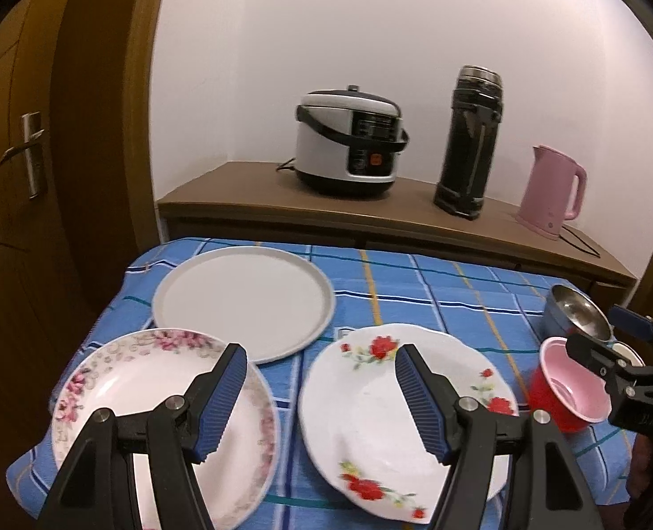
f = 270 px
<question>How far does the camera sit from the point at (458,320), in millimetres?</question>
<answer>It's about 306 millimetres away.</answer>
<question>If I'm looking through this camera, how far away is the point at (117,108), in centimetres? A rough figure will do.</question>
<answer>Close to 26 centimetres.</answer>
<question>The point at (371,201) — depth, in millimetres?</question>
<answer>Maybe 520 millimetres.</answer>
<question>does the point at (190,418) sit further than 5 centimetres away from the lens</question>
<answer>Yes.</answer>
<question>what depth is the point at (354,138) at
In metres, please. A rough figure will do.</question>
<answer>Estimated at 0.43 metres.</answer>
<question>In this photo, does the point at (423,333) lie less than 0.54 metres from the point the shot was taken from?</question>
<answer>Yes.</answer>
